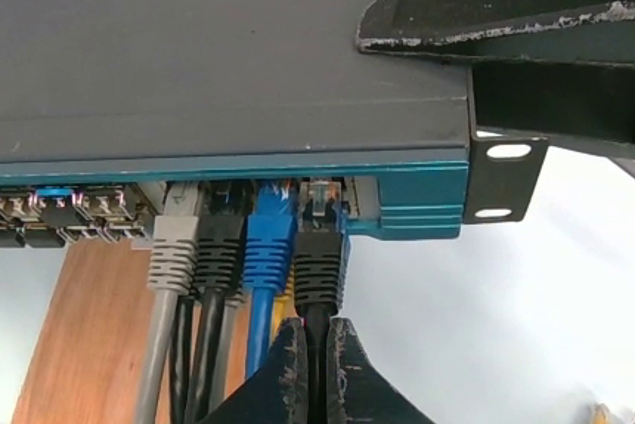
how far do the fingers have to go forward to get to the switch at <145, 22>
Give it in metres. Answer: About 0.101 metres
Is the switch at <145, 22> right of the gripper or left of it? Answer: Left
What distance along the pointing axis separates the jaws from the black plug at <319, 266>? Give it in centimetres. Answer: About 1.6 centimetres
